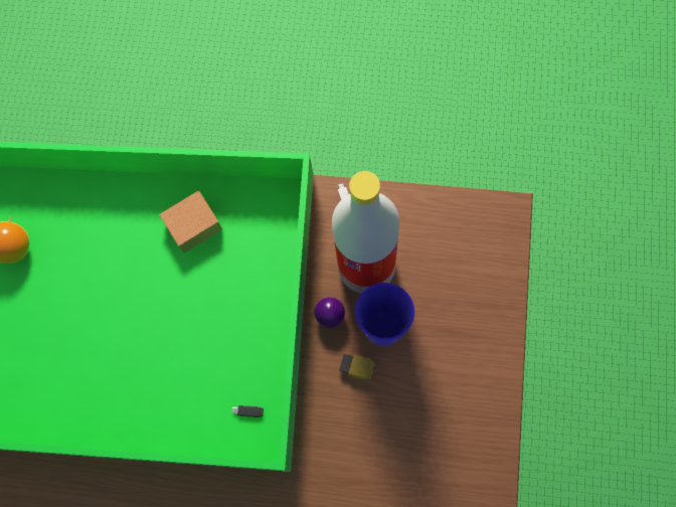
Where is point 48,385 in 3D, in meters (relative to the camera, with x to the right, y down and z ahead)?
(-0.382, 0.175, 1.067)

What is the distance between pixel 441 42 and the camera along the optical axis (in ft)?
6.613

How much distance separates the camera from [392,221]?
2.953 feet

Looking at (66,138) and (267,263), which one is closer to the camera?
(267,263)

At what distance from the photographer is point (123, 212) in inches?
44.52

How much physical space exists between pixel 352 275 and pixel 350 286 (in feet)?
0.218

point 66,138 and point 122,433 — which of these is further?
point 66,138

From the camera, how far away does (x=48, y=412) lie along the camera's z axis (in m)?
1.057

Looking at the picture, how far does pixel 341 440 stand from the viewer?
103.6 centimetres

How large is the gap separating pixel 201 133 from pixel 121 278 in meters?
0.930

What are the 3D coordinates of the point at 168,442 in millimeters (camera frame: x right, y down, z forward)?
(-217, 241, 1040)

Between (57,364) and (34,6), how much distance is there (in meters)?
1.356

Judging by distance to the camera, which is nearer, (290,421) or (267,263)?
(290,421)

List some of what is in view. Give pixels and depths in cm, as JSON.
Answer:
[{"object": "plug", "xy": [357, 366], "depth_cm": 104.4}, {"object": "ball", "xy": [329, 312], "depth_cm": 104.2}, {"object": "bottle", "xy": [365, 234], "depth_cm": 88.3}, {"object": "cup", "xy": [384, 313], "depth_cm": 107.5}]

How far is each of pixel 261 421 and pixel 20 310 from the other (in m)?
0.365

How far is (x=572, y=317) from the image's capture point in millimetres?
1813

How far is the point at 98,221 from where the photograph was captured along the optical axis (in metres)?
1.128

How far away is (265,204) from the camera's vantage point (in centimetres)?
112.5
